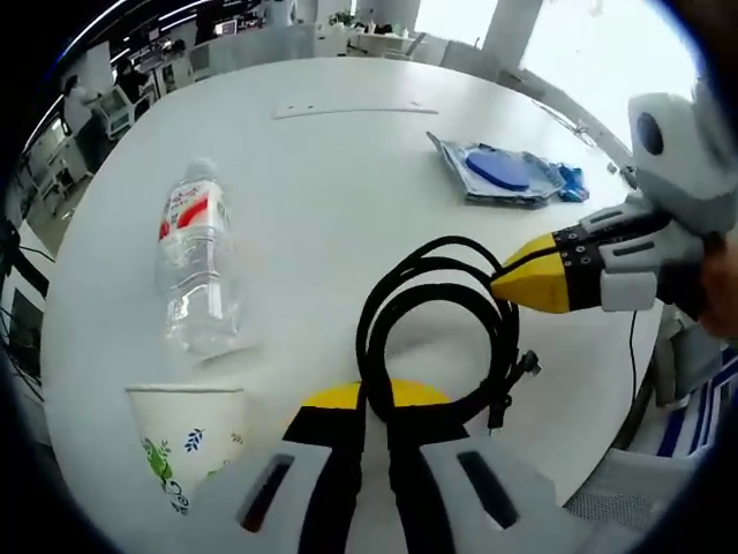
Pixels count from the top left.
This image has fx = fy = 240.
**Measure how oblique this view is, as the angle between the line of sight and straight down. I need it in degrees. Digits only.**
30

